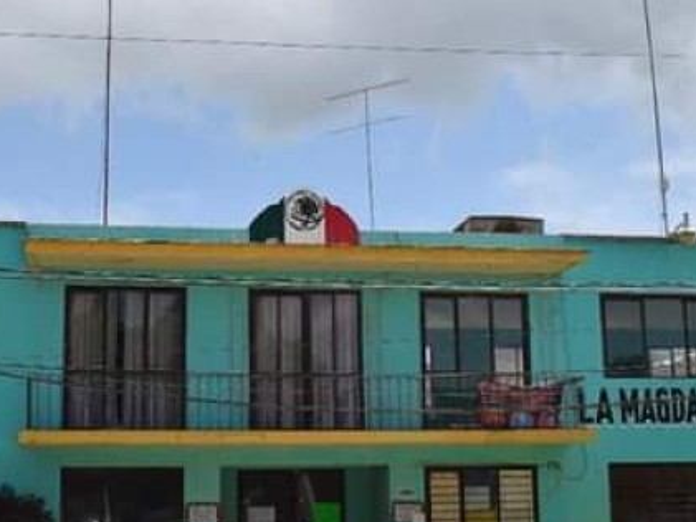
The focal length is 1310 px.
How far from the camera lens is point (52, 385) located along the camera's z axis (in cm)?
1954

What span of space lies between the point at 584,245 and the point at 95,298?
8.01 meters

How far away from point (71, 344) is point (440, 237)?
6016 mm

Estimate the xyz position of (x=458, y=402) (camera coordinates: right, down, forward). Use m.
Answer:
(1.75, 2.24, 20.83)

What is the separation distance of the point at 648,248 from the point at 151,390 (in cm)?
856

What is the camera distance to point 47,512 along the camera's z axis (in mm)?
18918

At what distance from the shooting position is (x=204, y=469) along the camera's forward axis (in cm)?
2002

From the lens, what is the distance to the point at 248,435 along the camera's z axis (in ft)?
62.9

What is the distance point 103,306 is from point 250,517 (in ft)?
13.5

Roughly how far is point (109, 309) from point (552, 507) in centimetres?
766

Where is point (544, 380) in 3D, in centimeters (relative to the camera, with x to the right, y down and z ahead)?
(314, 192, 2114)

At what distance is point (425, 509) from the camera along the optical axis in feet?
67.6

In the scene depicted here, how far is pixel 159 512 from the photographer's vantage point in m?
19.9

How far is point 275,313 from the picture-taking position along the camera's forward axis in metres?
20.6

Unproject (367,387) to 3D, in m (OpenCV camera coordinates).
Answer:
(0.31, 1.98, 20.57)

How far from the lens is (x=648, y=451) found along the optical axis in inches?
843

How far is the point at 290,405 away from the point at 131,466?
2.60 meters

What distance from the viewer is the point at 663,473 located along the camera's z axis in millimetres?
21554
